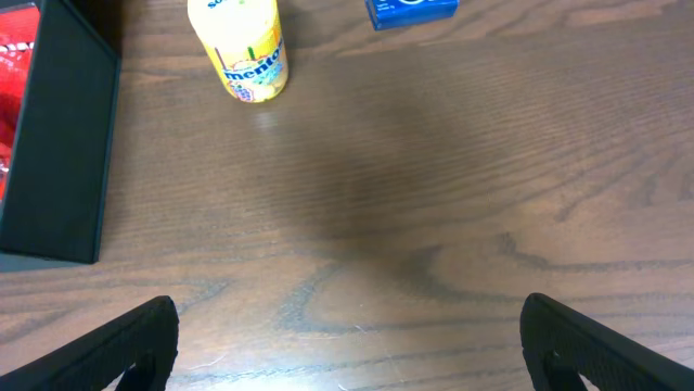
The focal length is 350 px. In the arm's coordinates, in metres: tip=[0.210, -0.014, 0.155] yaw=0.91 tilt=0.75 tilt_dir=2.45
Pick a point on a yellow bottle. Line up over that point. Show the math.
Yellow bottle: at (236, 27)
Where the gripper would land: (339, 315)
Error right in the picture ≈ -0.066 m
Error up in the picture ≈ 0.170 m
Picture right, in the arm's axes = (cos(yaw), sin(yaw)) = (cos(0.91), sin(0.91)) = (0.614, 0.790)
Picture up, in the arm's axes = (-sin(yaw), cos(yaw)) = (-0.790, 0.614)
Move = error right · picture right + error up · picture up = -0.066 · (0.614, 0.790) + 0.170 · (-0.790, 0.614) = (-0.175, 0.052) m
Goal = tip + move = (0.210, -0.014) + (-0.175, 0.052) = (0.035, 0.038) m
Length of the move = √((-0.175)² + 0.052²) = 0.183 m
Lined up before the move (within 0.02 m)? 0.183 ≥ 0.02, so no
